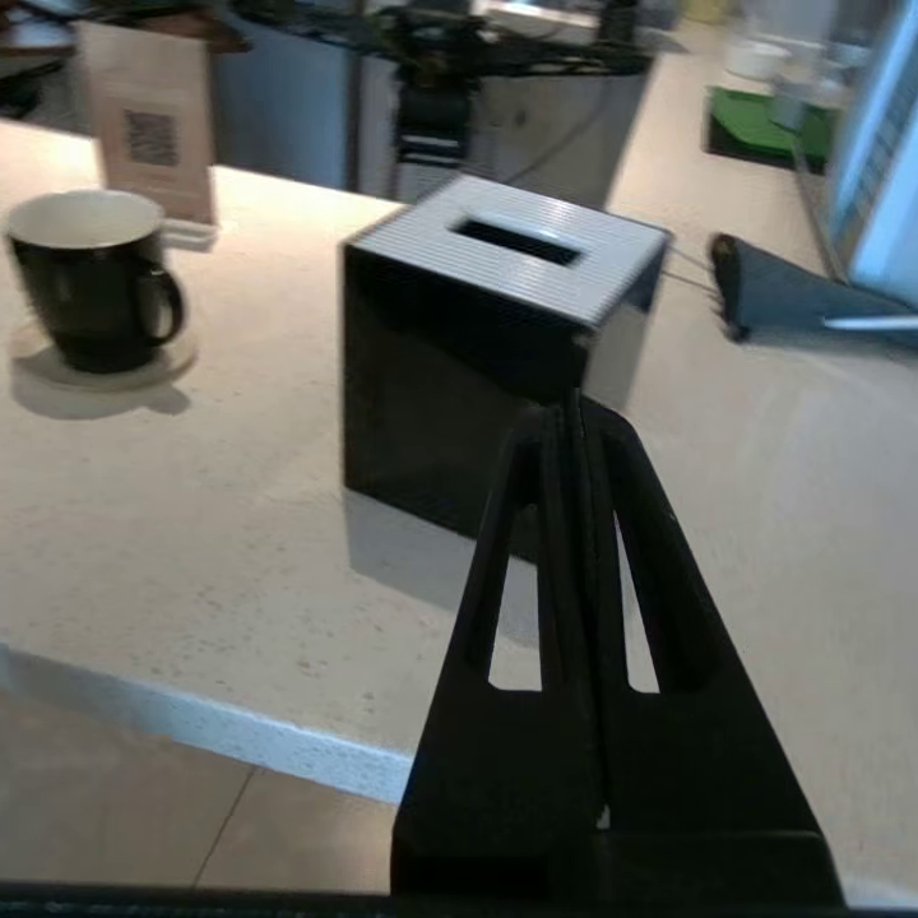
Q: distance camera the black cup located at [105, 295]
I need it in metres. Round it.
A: 0.50 metres
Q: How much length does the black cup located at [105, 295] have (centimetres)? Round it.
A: 12 centimetres
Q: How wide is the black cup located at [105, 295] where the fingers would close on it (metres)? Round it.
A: 0.08 metres
